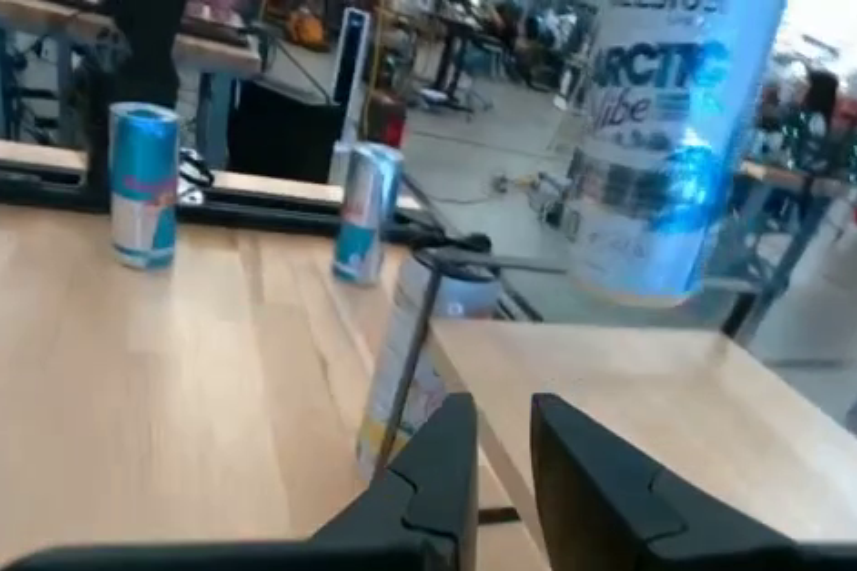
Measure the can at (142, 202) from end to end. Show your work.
Physical size: about 13.8 cm
Edges: (140, 268), (146, 104)
Size in pixels = sqrt((146 - 140)^2 + (268 - 104)^2) = 164 px
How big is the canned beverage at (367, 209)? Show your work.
Physical size: about 13.7 cm
Edges: (355, 282), (379, 144)
Size in pixels = sqrt((379 - 355)^2 + (282 - 144)^2) = 140 px
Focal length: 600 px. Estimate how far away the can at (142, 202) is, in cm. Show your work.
Depth = focal length * physical size / size in pixels = 600 * 13.8 / 164 = 50.5 cm
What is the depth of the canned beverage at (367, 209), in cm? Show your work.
Depth = focal length * physical size / size in pixels = 600 * 13.7 / 140 = 58.7 cm
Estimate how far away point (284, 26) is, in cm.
447.2
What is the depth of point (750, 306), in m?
0.348
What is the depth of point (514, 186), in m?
4.381
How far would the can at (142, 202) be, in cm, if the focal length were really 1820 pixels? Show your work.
Depth = focal length * physical size / size in pixels = 1820 * 13.8 / 164 = 153.1 cm
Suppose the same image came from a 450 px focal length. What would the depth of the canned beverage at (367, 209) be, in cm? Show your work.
Depth = focal length * physical size / size in pixels = 450 * 13.7 / 140 = 44.0 cm
